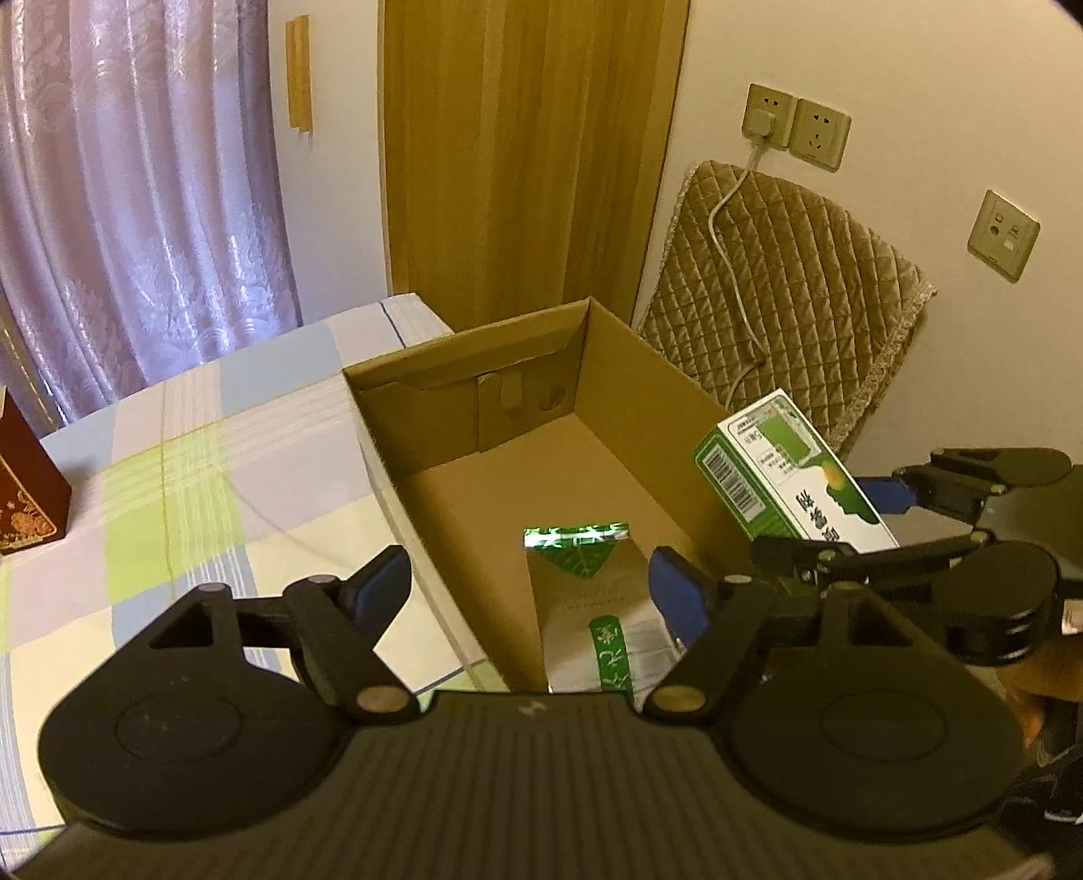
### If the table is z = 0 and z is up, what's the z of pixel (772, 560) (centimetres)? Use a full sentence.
Relative to the table, the height of pixel (772, 560) is 16.9 centimetres.

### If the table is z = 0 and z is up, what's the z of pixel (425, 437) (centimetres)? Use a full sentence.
Measured up from the table, pixel (425, 437) is at 4.1 centimetres.

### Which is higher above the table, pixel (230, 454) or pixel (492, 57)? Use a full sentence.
The one that's higher is pixel (492, 57).

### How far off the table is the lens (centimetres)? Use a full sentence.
The lens's height over the table is 33.7 centimetres.

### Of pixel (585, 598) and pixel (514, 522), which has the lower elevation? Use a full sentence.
Of pixel (585, 598) and pixel (514, 522), pixel (514, 522) is lower.

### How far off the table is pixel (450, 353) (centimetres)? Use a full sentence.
Relative to the table, the height of pixel (450, 353) is 11.8 centimetres.

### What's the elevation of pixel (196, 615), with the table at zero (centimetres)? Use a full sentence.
Pixel (196, 615) is 25.3 centimetres above the table.

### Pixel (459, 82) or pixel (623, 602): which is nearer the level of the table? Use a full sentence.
The one that's lower is pixel (623, 602).

